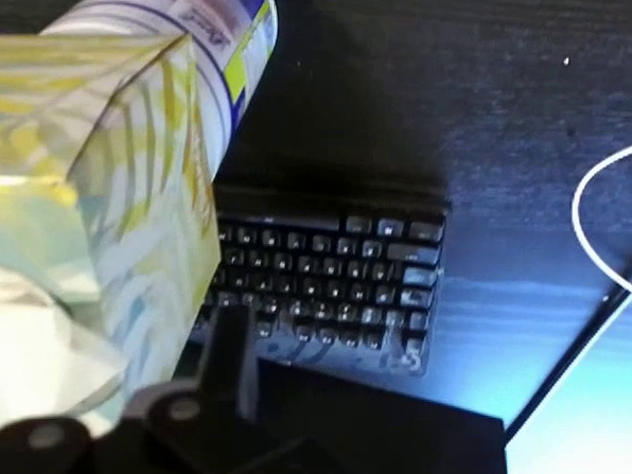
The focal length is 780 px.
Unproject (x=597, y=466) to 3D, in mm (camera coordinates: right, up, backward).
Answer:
(264, -215, -721)

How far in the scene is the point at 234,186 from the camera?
58.0 cm

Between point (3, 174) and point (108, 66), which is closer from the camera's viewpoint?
point (3, 174)

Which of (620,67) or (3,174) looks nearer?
(3,174)

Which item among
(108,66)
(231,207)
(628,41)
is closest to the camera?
(108,66)

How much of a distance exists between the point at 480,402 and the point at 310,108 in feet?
1.03

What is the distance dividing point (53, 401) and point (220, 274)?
1.144 ft

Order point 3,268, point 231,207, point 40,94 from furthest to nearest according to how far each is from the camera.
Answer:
point 231,207 → point 40,94 → point 3,268

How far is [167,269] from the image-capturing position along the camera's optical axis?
290mm

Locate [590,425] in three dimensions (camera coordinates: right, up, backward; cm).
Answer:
(24.7, -17.0, -69.4)

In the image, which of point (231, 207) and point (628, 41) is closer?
point (628, 41)

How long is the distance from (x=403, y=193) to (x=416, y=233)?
0.04 metres

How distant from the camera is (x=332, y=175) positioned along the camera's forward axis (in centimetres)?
58.5

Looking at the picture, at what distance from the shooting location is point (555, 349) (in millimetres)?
652

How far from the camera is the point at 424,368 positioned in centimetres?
62.1

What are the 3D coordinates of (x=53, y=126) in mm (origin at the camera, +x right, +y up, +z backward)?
(-80, 34, -239)

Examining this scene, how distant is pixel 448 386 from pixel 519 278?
129mm

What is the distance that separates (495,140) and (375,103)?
90 millimetres

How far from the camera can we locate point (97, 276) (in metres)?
0.23

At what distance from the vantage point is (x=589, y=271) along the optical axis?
608mm

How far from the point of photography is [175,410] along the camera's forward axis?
4.50 inches

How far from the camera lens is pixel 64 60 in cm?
29.0

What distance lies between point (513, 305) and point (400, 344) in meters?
0.10
